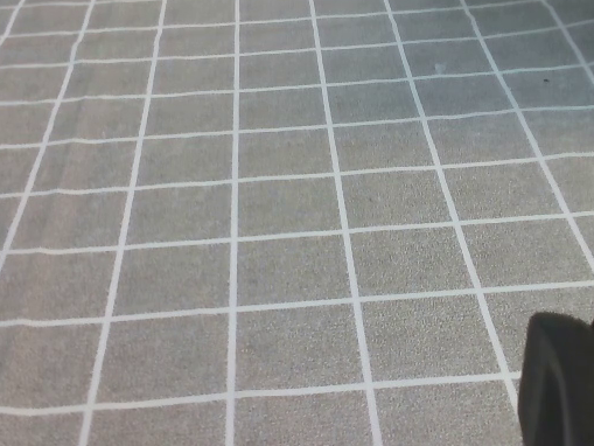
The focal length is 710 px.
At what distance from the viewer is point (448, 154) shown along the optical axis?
0.340 m

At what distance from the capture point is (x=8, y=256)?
11.93 inches

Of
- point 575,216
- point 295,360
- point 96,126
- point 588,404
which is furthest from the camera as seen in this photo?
point 96,126

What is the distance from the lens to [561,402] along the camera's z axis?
0.079m

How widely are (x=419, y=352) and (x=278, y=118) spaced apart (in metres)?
0.160

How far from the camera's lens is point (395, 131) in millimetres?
356

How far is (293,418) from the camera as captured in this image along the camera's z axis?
9.46 inches

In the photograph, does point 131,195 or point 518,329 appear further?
point 131,195

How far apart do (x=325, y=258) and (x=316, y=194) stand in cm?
4.1

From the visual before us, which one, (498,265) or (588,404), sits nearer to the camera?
(588,404)

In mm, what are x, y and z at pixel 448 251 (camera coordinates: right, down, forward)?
(63, 12, 293)

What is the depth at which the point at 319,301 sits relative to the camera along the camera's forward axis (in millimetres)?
277

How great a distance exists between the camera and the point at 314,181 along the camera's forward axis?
330mm

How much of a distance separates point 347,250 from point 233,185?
68 mm

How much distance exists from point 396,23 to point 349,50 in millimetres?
43

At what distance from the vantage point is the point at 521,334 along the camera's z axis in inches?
10.30

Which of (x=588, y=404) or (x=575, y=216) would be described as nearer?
(x=588, y=404)

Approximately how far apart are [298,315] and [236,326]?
0.024m

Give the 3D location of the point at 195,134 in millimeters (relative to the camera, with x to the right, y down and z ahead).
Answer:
(-51, -45, 360)

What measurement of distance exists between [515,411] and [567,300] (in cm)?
5.6

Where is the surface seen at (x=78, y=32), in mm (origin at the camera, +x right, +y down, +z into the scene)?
(-134, -118, 441)

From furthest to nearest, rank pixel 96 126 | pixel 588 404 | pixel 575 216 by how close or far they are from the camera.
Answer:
1. pixel 96 126
2. pixel 575 216
3. pixel 588 404

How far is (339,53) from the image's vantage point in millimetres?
412
